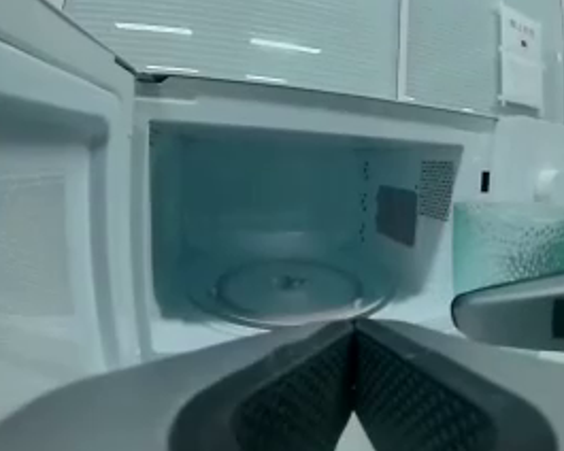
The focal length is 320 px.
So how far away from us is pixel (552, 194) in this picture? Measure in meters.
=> 0.248 meters
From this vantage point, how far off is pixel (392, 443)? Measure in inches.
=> 3.5 inches
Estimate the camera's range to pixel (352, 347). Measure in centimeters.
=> 10.5 centimeters
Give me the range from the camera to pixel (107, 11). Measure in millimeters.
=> 743 millimeters
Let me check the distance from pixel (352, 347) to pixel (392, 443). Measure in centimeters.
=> 3.3 centimeters
